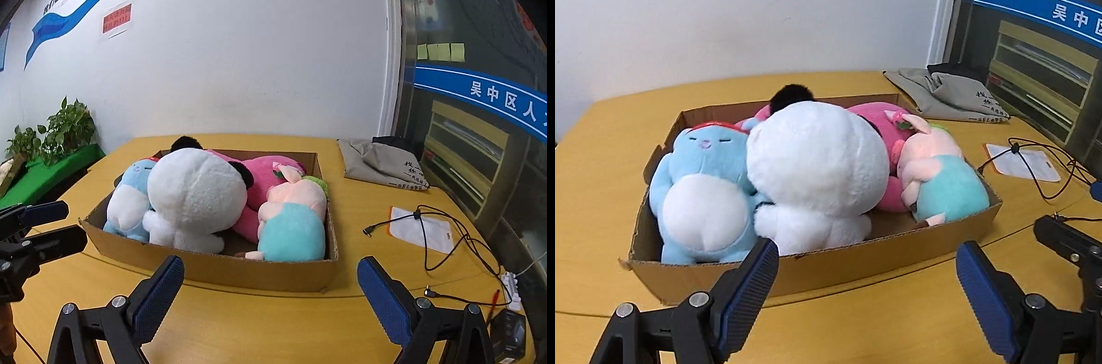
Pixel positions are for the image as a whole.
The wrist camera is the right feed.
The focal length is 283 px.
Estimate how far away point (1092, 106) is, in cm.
59.9
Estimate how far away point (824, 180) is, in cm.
26.1
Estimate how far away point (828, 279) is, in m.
0.294
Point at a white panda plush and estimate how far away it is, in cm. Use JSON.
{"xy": [819, 173], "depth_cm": 26.0}
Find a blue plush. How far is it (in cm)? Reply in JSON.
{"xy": [704, 188], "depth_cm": 26.0}
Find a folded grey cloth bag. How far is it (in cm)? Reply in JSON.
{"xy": [950, 95], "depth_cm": 75.0}
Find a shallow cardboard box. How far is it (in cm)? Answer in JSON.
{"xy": [888, 256], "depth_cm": 30.3}
